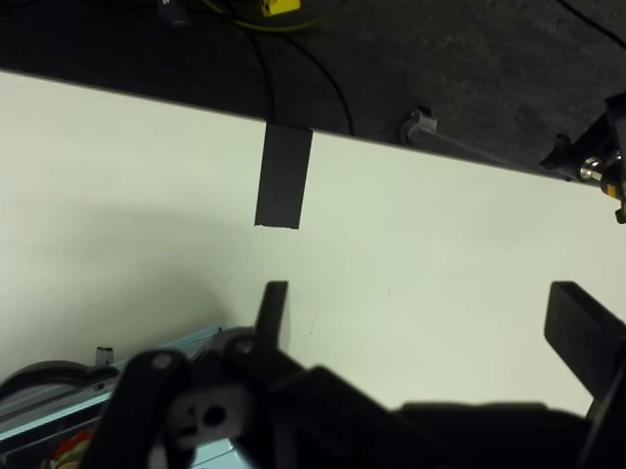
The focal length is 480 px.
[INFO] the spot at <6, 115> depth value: 451 mm
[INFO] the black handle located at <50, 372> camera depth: 375 mm
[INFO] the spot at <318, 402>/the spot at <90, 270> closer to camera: the spot at <318, 402>
